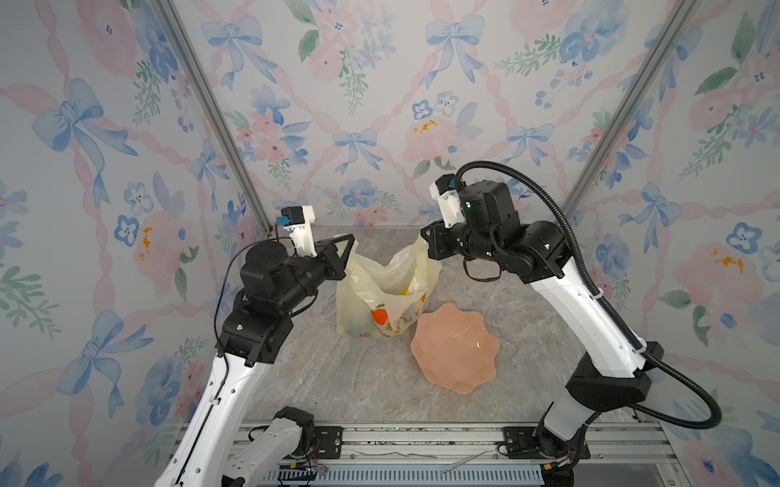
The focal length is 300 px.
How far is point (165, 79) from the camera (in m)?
0.731
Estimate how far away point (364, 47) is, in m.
0.808
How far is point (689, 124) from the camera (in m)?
0.722
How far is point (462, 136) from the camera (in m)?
1.000
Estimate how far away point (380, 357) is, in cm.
90.3
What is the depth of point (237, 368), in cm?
41.2
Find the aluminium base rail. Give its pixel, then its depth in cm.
(374, 454), 74.4 cm
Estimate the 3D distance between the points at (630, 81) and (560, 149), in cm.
23.9
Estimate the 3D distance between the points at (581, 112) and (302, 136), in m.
0.880
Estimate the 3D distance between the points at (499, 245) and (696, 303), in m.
0.598
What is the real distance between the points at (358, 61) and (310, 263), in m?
0.630
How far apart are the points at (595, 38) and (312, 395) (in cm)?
120.6
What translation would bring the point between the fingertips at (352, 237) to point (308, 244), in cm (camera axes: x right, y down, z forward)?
-6.3, 1.9, -8.7
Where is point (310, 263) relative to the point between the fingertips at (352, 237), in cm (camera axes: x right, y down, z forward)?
-5.9, 5.3, -9.0
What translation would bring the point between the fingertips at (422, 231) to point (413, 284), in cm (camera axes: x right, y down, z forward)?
-1.2, 12.1, 10.8
